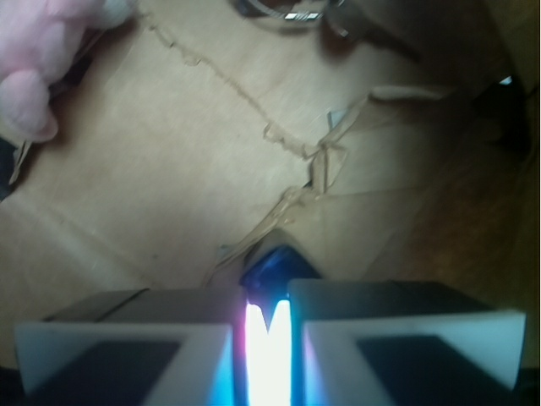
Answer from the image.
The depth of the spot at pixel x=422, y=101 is twelve centimetres.
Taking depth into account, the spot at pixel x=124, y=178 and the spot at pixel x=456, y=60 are sixteen centimetres apart.
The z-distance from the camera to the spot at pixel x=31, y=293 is twelve centimetres.
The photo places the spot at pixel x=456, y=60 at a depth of twelve centimetres.
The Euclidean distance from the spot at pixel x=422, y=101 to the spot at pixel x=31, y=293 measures twenty centimetres.
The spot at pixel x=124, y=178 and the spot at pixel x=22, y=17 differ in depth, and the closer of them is the spot at pixel x=22, y=17.
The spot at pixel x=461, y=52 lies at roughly eleven centimetres from the camera.
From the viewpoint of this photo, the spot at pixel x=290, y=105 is twelve centimetres away.
